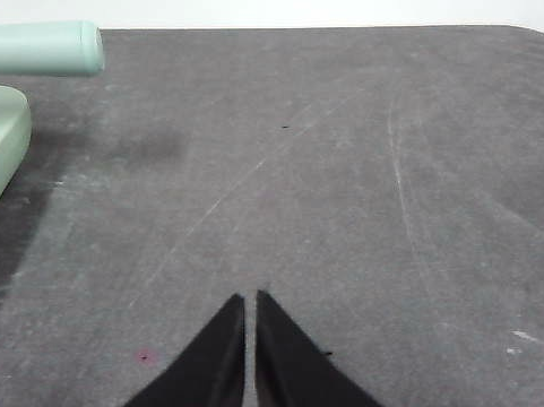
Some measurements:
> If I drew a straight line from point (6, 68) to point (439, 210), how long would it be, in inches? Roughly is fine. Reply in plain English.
Point (6, 68) and point (439, 210) are 11 inches apart.
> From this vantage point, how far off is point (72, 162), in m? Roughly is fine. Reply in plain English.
Looking through the camera, point (72, 162) is about 0.39 metres away.
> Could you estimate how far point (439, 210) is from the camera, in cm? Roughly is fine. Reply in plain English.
The depth of point (439, 210) is 36 centimetres.
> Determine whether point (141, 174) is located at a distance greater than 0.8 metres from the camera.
nope
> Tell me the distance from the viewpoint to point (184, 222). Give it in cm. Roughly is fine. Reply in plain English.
From the viewpoint of this photo, point (184, 222) is 34 centimetres away.
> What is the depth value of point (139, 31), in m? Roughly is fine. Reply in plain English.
Looking through the camera, point (139, 31) is about 0.67 metres away.
